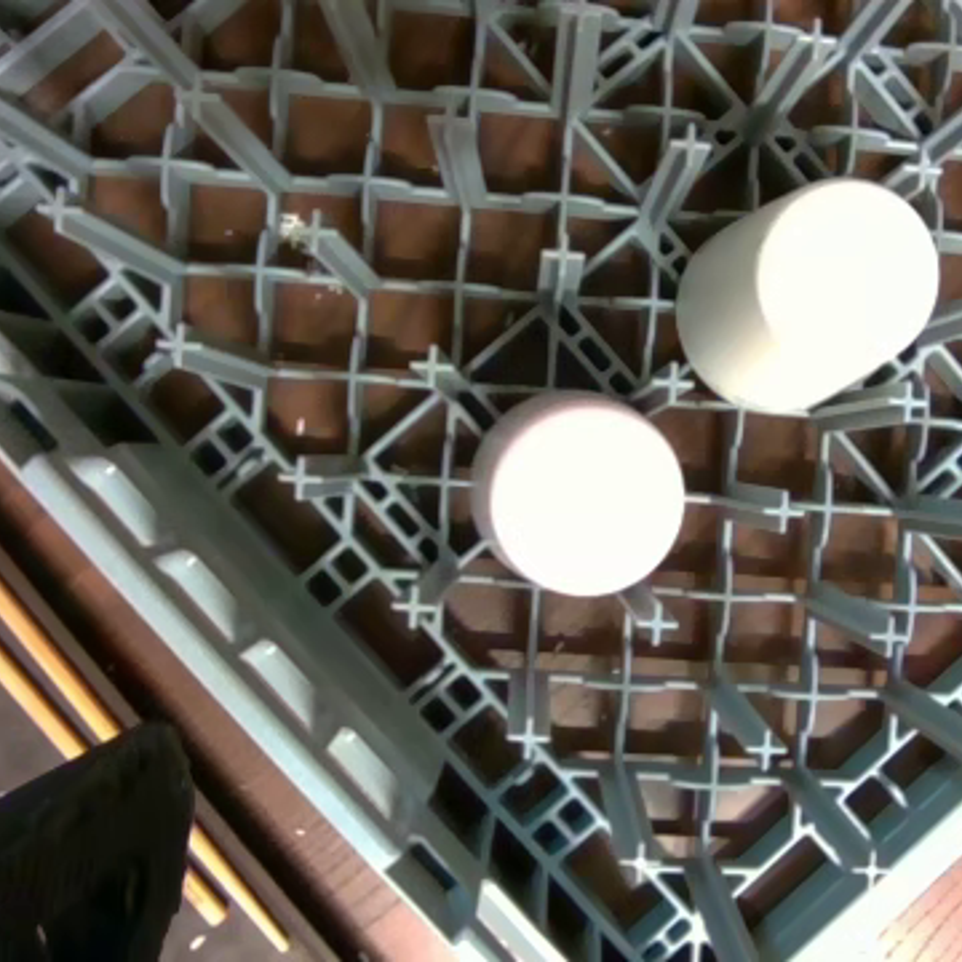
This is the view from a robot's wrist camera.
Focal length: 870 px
Tell me how long the white cup at x=808, y=284 is, end to end. Answer in cm. Return JSON. -> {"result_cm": 9.1}
Could a parallel gripper set to 12 cm close around the white cup at x=808, y=284? Return JSON. -> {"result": true}
